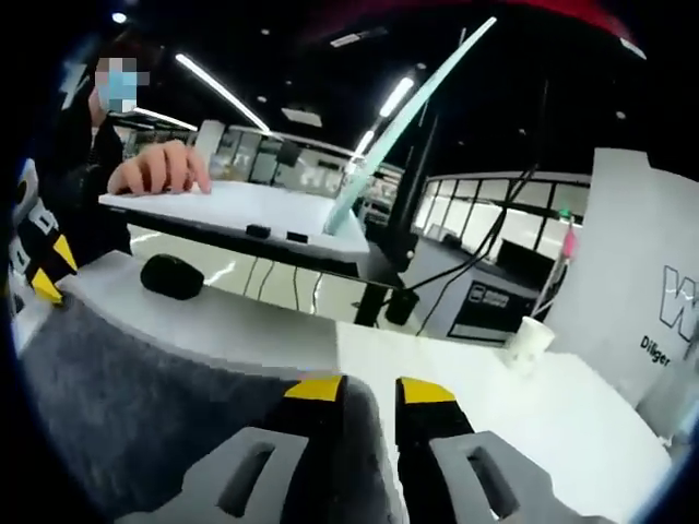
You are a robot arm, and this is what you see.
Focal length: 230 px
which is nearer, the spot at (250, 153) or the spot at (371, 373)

The spot at (371, 373)

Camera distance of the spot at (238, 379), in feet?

0.5 ft

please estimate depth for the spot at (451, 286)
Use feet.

6.3 ft

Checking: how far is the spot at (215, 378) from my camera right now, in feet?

0.5 ft

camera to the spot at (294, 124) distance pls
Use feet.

14.7 ft

